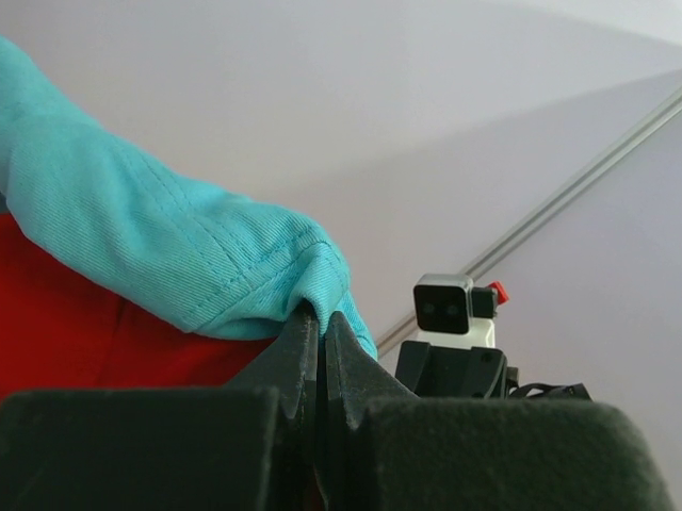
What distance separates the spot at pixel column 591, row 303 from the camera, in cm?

85.8 cm.

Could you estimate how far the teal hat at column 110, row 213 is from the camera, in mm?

139 mm.

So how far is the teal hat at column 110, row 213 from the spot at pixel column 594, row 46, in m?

0.656 m.

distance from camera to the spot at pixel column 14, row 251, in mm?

152 mm.

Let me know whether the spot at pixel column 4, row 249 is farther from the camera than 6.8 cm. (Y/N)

Y.

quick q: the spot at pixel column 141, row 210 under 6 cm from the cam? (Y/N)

N.

